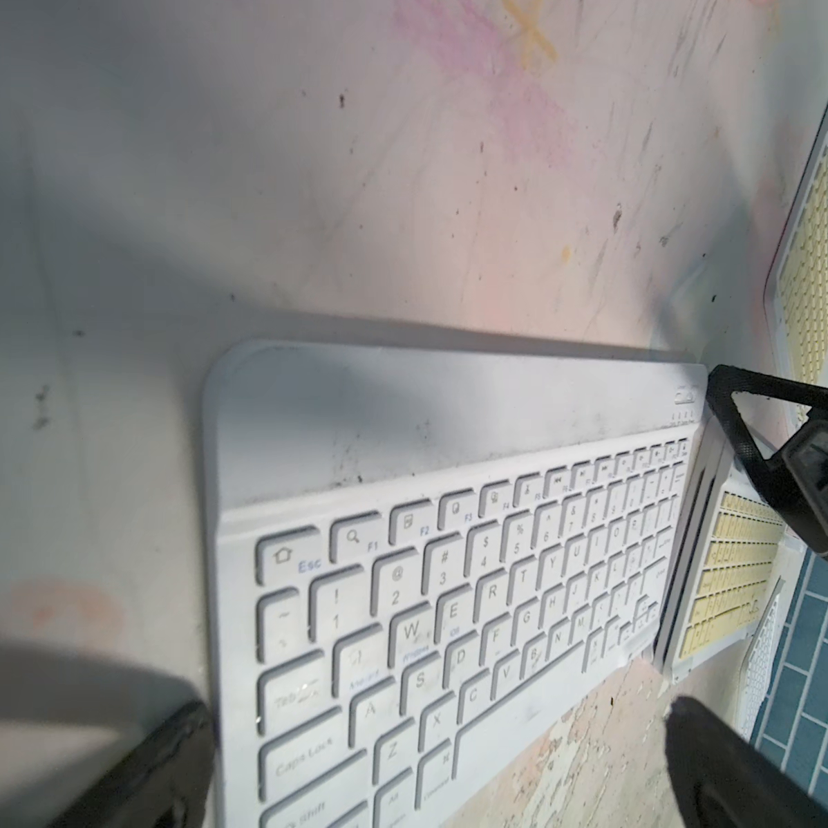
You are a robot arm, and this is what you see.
Q1. Distance between end-effector fingertips and the white keypad at column 437, row 574?
A: 3.1 inches
B: 0.8 inches
C: 1.6 inches
A1. C

